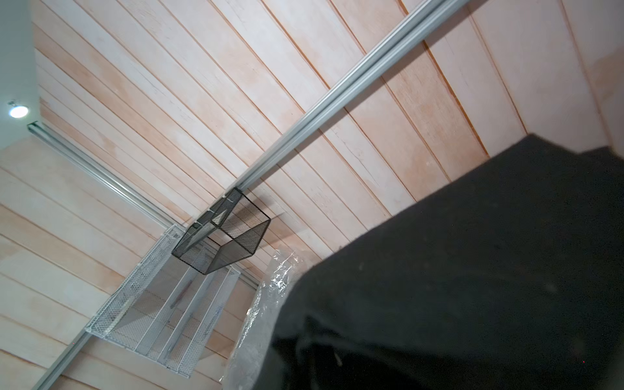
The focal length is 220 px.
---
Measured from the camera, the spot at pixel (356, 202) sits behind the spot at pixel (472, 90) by 21.8 cm.
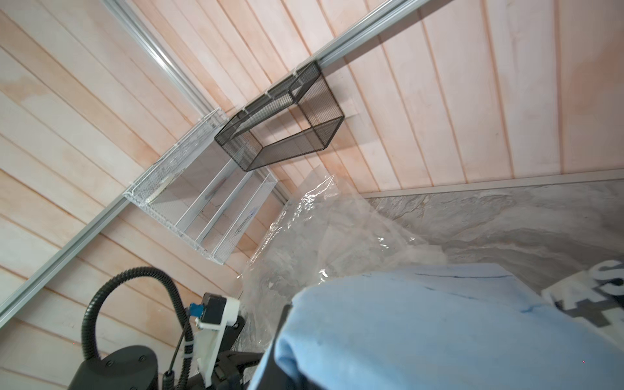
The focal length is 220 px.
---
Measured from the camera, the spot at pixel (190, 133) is 62.0 cm away.
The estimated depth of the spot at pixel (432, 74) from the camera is 40.6 cm.
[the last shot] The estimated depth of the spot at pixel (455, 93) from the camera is 41.0 cm.
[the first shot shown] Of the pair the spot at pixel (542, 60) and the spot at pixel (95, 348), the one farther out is the spot at pixel (95, 348).
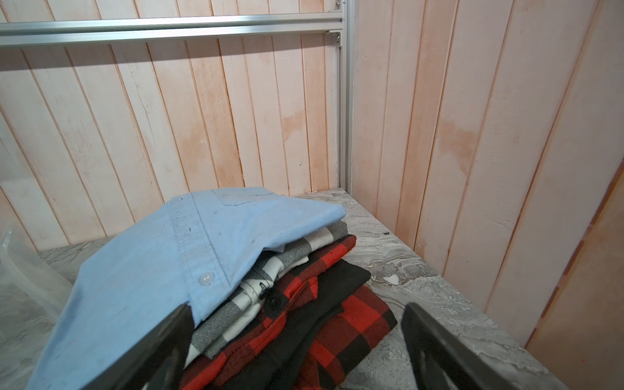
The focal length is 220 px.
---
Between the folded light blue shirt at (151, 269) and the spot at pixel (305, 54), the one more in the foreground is the folded light blue shirt at (151, 269).
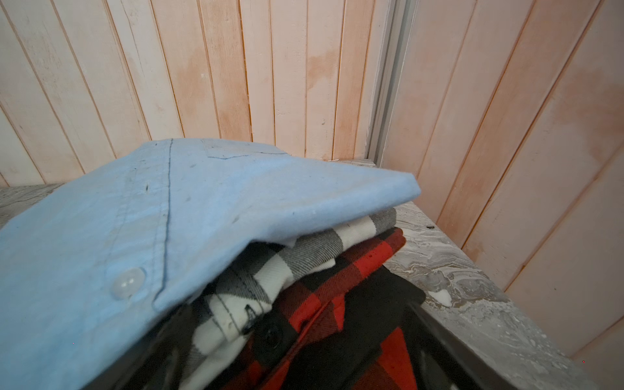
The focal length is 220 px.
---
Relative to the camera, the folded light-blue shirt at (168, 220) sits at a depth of 12.4 cm.
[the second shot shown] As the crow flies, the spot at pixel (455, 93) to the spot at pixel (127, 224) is 82.8 cm.
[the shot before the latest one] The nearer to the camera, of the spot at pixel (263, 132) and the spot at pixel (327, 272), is the spot at pixel (327, 272).
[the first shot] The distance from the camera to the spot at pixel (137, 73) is 49.4 cm.
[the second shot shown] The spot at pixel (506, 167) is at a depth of 45.4 cm.
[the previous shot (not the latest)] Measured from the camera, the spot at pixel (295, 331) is 20.4 cm away.
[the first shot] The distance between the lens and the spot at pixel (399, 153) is 41.7 cm.
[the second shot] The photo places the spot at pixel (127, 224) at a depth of 59.7 cm.
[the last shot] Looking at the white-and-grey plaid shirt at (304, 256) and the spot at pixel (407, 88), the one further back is the spot at pixel (407, 88).
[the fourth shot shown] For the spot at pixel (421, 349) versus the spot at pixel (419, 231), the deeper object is the spot at pixel (419, 231).
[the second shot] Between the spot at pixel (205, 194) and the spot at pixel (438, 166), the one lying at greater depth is the spot at pixel (205, 194).
